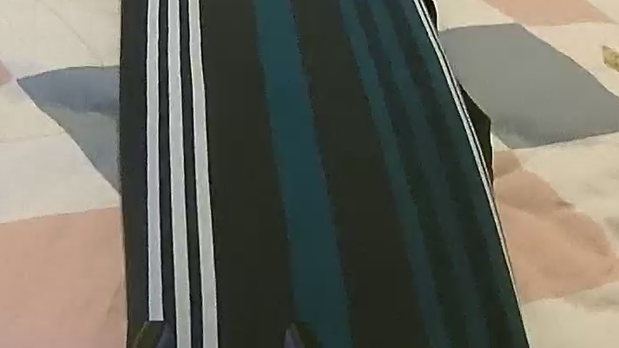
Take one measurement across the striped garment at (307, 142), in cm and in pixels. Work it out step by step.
Physical size ≈ 23.7 cm
Endpoints: (121, 173), (473, 116)
Size in the image = sqrt((473 - 121)^2 + (173 - 116)^2) = 357 px
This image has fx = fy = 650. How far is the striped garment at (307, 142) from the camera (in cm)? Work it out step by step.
Distance from the camera = focal length * physical size / size in the image = 650 * 23.7 / 357 = 43.2 cm
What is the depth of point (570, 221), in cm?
41.8
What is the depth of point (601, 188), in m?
0.433
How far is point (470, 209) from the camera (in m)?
0.384
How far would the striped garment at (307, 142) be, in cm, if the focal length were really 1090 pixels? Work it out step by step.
Distance from the camera = focal length * physical size / size in the image = 1090 * 23.7 / 357 = 72.4 cm
